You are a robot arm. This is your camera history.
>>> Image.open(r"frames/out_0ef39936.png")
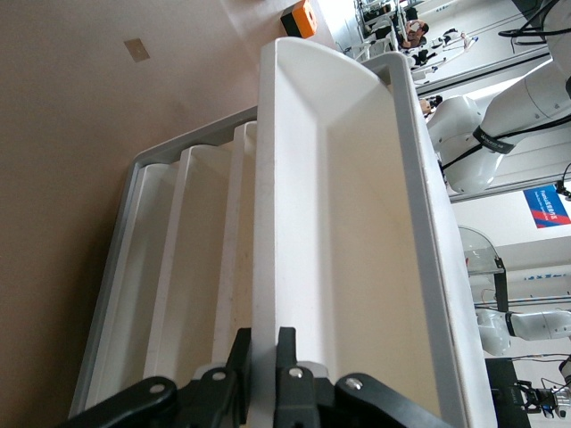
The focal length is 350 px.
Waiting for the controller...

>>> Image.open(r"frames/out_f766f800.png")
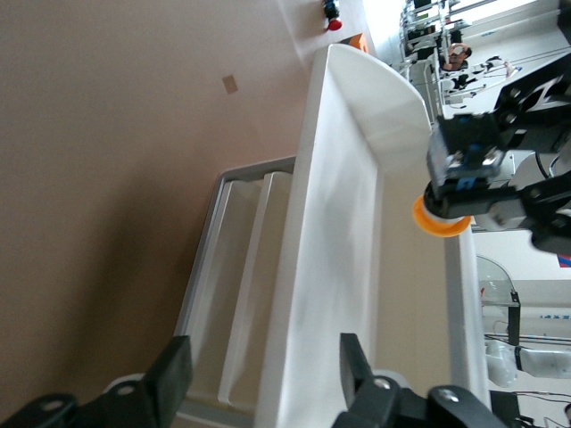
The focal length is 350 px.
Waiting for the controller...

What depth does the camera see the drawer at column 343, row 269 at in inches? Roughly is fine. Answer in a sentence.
The drawer at column 343, row 269 has a depth from the camera of 10 in.

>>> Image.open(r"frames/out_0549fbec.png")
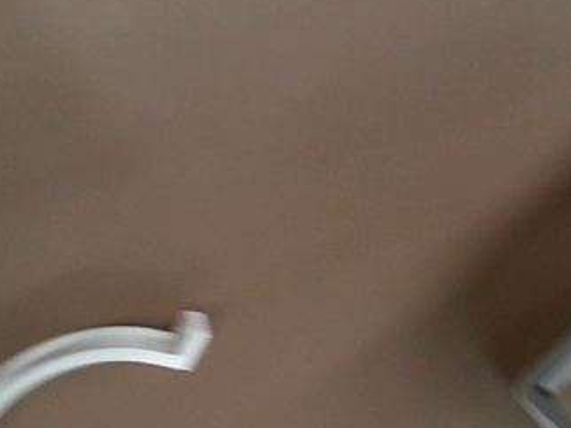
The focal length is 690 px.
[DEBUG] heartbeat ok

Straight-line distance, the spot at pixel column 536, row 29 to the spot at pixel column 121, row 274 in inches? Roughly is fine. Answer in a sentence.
The distance separating the spot at pixel column 536, row 29 and the spot at pixel column 121, row 274 is roughly 11 in.

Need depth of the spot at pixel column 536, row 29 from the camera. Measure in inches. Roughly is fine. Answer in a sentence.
In camera coordinates, the spot at pixel column 536, row 29 has a depth of 16 in.

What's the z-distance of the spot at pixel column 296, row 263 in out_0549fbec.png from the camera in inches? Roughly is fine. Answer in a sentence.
From where the picture was taken, the spot at pixel column 296, row 263 in out_0549fbec.png is about 16 in away.

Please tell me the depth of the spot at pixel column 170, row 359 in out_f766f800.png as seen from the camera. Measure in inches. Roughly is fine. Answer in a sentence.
The distance between the lens and the spot at pixel column 170, row 359 in out_f766f800.png is 5 in.

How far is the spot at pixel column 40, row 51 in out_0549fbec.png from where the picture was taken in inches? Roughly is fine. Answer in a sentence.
The range from the camera to the spot at pixel column 40, row 51 in out_0549fbec.png is 13 in.

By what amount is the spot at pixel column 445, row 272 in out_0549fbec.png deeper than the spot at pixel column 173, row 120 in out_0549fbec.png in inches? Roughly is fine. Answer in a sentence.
The offset in depth of the spot at pixel column 445, row 272 in out_0549fbec.png relative to the spot at pixel column 173, row 120 in out_0549fbec.png is 3 in.

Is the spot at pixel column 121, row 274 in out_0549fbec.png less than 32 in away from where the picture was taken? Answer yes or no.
Yes.

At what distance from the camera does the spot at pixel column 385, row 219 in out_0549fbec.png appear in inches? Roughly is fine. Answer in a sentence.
The estimated depth of the spot at pixel column 385, row 219 in out_0549fbec.png from the camera is 16 in.

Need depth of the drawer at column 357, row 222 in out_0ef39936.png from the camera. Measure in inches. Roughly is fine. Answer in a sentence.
The depth of the drawer at column 357, row 222 in out_0ef39936.png is 11 in.

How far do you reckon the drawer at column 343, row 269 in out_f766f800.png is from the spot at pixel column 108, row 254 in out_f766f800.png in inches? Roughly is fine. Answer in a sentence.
The distance from the drawer at column 343, row 269 in out_f766f800.png to the spot at pixel column 108, row 254 in out_f766f800.png is 9 in.

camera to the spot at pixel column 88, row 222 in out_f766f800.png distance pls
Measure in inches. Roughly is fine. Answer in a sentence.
The depth of the spot at pixel column 88, row 222 in out_f766f800.png is 12 in.

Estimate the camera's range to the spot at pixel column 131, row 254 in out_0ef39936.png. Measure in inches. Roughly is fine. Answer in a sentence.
The depth of the spot at pixel column 131, row 254 in out_0ef39936.png is 13 in.

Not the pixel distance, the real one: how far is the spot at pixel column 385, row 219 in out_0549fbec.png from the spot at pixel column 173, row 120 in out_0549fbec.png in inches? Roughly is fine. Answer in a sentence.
The real-world distance between the spot at pixel column 385, row 219 in out_0549fbec.png and the spot at pixel column 173, row 120 in out_0549fbec.png is approximately 5 in.

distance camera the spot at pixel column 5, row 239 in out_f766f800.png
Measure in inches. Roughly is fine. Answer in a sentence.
In camera coordinates, the spot at pixel column 5, row 239 in out_f766f800.png has a depth of 10 in.

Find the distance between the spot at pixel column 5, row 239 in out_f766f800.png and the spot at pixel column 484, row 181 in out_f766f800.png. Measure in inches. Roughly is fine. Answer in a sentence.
The actual distance between the spot at pixel column 5, row 239 in out_f766f800.png and the spot at pixel column 484, row 181 in out_f766f800.png is close to 13 in.

